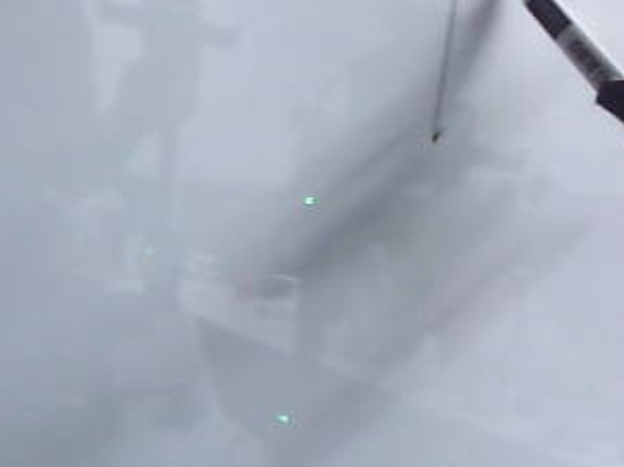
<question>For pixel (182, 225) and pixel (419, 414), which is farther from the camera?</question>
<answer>pixel (419, 414)</answer>
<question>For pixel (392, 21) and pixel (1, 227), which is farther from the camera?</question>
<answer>pixel (392, 21)</answer>
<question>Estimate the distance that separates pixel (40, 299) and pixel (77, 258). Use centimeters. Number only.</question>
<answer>2.4</answer>
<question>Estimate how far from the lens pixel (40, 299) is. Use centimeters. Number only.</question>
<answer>39.7</answer>
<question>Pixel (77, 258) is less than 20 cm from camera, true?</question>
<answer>No</answer>
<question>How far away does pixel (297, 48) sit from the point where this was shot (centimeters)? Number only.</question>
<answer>44.9</answer>
